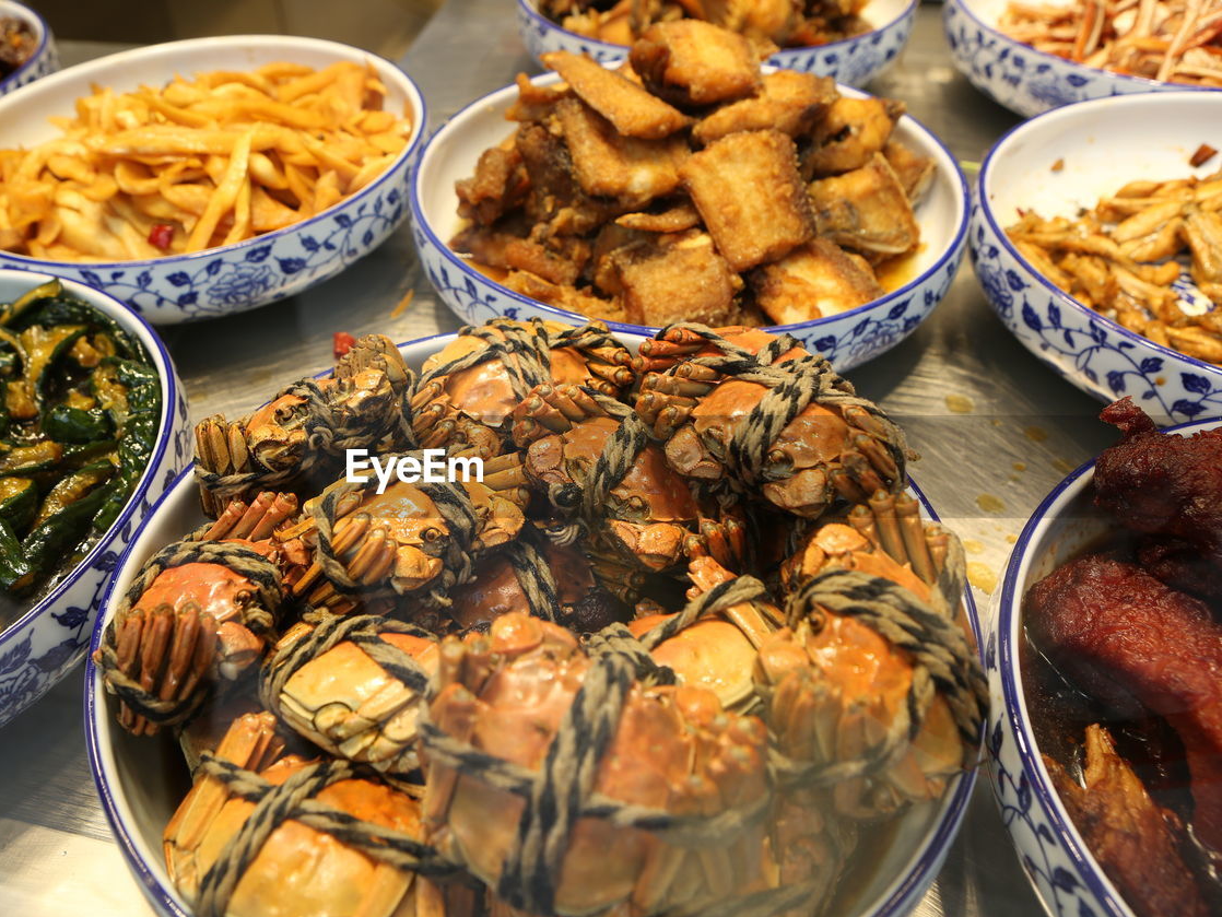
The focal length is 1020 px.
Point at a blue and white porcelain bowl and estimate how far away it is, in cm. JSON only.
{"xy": [162, 767], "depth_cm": 29.5}
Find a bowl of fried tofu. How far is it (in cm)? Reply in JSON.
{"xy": [692, 200], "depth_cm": 47.0}
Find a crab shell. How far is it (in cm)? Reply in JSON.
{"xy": [632, 771], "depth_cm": 22.4}
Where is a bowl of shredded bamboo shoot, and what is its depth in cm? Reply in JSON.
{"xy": [186, 174], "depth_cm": 56.0}
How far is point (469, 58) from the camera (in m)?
0.77
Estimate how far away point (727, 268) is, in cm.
45.5
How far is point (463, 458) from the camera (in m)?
0.28
